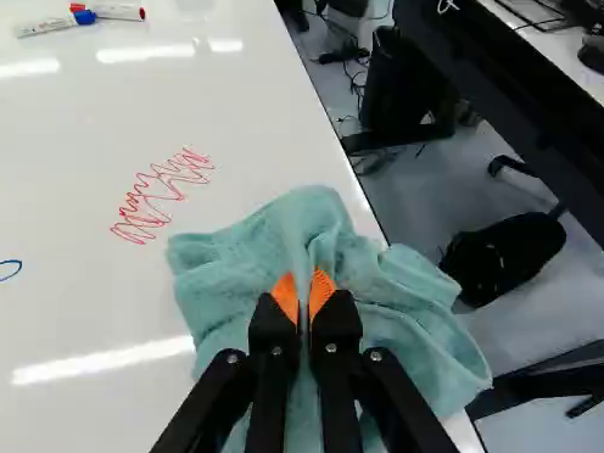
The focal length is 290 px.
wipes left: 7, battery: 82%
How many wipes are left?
7 wipes
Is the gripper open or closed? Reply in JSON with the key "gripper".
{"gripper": "closed"}
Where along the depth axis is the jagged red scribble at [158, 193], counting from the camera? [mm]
283
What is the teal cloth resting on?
The teal cloth is resting on the white tabletop.
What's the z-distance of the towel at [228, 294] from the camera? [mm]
199
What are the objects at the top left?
marker pens
